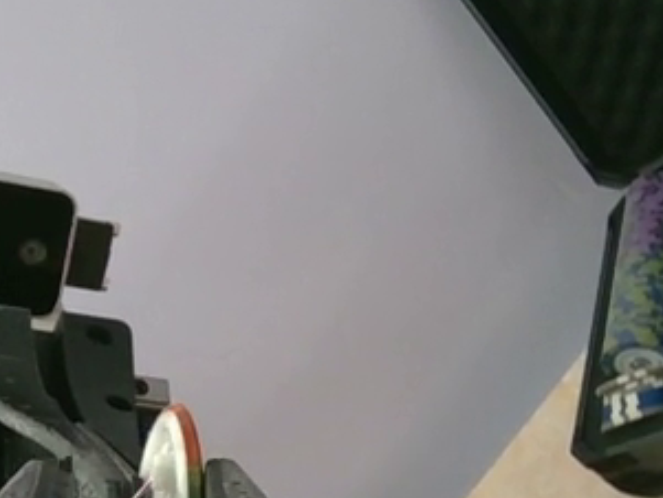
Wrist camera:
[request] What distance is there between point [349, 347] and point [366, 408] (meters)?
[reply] 0.050 m
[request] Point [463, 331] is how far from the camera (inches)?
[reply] 28.6 in
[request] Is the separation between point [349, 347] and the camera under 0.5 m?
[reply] no
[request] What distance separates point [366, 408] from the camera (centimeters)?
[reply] 71.6 cm
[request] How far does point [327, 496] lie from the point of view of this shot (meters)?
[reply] 0.719 m
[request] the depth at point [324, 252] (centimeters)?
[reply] 68.8 cm
